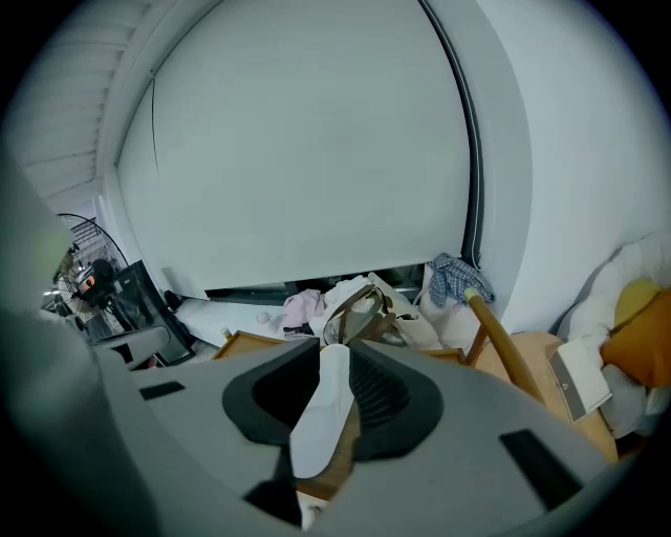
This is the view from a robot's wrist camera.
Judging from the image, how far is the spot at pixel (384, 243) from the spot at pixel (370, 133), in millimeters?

421 millimeters

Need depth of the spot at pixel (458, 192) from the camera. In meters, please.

0.488 meters

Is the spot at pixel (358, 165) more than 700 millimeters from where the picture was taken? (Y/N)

N

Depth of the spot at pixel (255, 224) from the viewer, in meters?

0.678 meters

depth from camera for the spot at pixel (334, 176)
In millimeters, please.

537 millimeters

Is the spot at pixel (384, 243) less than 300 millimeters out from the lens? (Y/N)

N

